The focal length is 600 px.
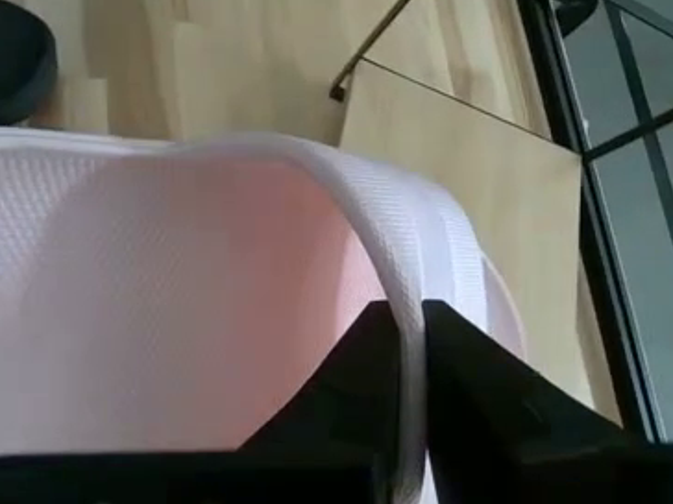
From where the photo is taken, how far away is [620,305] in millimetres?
484

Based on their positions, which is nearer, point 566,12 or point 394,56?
point 394,56

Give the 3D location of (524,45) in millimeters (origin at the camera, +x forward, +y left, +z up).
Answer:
(536, -173, 190)

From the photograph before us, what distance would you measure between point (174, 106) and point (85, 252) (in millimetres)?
257

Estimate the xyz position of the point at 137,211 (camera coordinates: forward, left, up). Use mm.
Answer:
(153, 50, 10)

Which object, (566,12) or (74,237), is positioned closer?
(74,237)

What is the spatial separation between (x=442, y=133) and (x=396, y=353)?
35.0cm

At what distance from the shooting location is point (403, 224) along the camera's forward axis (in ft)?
0.35

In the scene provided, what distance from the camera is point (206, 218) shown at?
151mm

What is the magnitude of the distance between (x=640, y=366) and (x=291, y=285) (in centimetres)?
42.6

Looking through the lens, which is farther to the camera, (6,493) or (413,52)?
(413,52)

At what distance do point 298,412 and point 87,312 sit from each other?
0.11 metres

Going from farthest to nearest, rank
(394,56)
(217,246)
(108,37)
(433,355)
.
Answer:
1. (394,56)
2. (108,37)
3. (217,246)
4. (433,355)

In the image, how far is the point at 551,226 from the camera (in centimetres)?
43.3

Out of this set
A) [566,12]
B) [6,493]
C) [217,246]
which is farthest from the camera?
[566,12]

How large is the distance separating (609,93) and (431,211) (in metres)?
2.10

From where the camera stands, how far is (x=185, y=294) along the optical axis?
157 millimetres

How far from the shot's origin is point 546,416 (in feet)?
0.21

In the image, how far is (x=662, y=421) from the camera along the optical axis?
481 millimetres

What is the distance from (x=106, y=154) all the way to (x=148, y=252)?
0.088 ft

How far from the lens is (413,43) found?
0.48 meters

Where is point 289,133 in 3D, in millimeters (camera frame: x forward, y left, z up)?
(418, 33, 83)

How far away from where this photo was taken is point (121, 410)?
0.524ft
